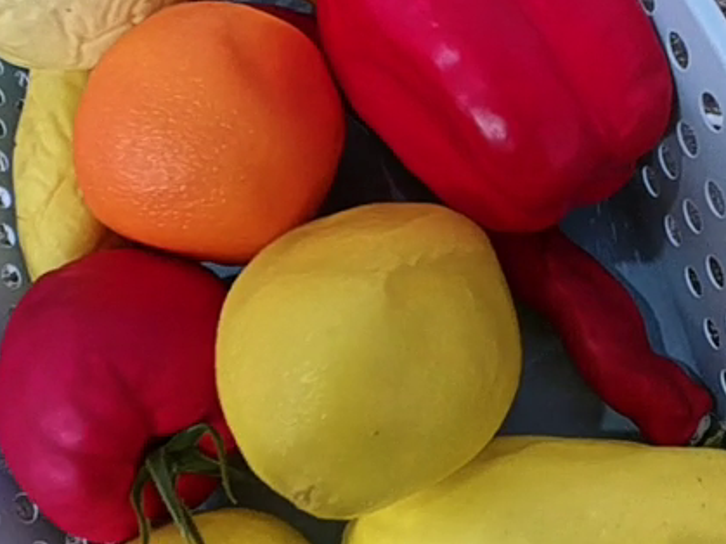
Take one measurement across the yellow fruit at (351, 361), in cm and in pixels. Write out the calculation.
Actual span ~ 6.8 cm
Edge pixels: (223, 410), (512, 302)
Apparent span = sqrt((512 - 223)**2 + (410 - 302)**2) = 309 px
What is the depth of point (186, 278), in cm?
14.0
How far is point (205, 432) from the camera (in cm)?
13.8
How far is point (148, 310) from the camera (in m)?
0.13
